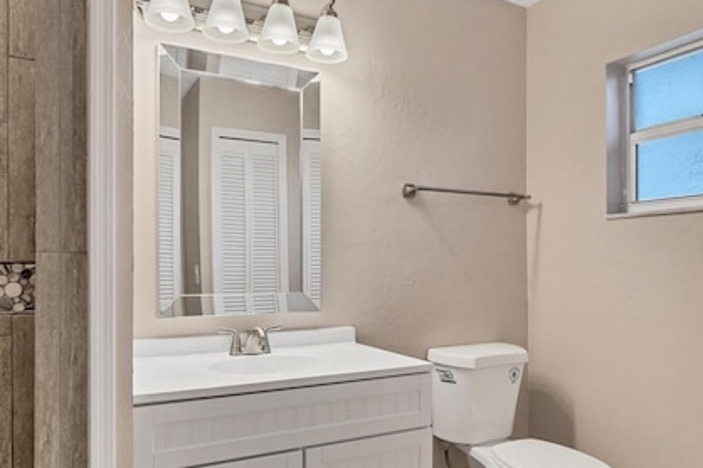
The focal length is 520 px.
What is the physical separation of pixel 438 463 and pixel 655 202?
1361mm

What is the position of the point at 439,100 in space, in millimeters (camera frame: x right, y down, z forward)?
(365, -563, 2308)

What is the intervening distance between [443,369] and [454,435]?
9.9 inches

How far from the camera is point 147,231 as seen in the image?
163cm

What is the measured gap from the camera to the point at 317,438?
1353 mm

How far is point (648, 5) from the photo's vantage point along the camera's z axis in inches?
85.8

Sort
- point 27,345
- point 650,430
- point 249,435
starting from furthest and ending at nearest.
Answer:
1. point 650,430
2. point 249,435
3. point 27,345

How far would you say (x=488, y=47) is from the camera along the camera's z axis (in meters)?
2.48

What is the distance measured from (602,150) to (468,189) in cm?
54

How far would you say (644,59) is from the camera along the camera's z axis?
226cm

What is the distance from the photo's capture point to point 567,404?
2358 mm

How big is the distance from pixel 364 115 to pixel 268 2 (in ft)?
1.77

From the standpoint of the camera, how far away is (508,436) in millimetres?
2124

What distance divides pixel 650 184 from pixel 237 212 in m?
1.65

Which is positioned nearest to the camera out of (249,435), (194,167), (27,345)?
(27,345)

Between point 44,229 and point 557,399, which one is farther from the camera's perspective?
point 557,399

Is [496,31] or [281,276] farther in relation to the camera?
[496,31]

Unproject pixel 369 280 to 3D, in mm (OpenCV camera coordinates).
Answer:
(63, 187, 2061)

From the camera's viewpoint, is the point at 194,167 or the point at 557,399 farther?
the point at 557,399

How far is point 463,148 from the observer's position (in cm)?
236

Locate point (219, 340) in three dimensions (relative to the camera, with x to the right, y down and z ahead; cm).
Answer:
(-45, 37, 171)

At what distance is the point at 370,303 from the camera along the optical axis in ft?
6.75

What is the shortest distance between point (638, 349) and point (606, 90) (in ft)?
3.45
